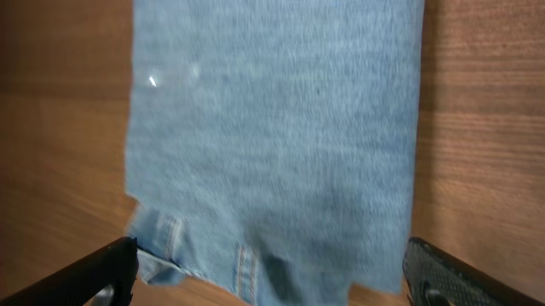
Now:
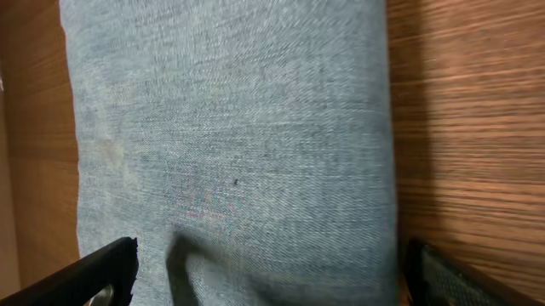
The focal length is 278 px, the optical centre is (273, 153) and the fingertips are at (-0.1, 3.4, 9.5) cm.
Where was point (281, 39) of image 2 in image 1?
out of view
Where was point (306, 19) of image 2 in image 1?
out of view
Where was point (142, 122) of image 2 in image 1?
[226, 50]
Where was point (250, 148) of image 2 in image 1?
[332, 67]
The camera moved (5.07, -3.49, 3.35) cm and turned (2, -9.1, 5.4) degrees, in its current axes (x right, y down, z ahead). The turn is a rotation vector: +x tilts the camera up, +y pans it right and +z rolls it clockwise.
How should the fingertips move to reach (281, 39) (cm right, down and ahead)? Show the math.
Match in image 1: out of view, so can't triangulate
Estimated depth ~ 8.4 cm
Right of the camera = (x - centre x) * depth / focal length = (281 - 273) * 8.4 / 278 = 0.2 cm
Down from the camera = (y - centre y) * depth / focal length = (39 - 153) * 8.4 / 278 = -3.4 cm
Offset = (right, down, depth) - fingertips = (0.2, -3.4, 8.4) - (-0.1, 3.4, 9.5) = (0.3, -6.8, -1.1) cm
Between the fingers? no
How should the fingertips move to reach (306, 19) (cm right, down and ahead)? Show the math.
Match in image 1: out of view, so can't triangulate
Estimated depth ~ 8.1 cm
Right of the camera = (x - centre x) * depth / focal length = (306 - 273) * 8.1 / 278 = 1.0 cm
Down from the camera = (y - centre y) * depth / focal length = (19 - 153) * 8.1 / 278 = -3.9 cm
Offset = (right, down, depth) - fingertips = (1.0, -3.9, 8.1) - (-0.1, 3.4, 9.5) = (1.1, -7.3, -1.4) cm
Between the fingers? no
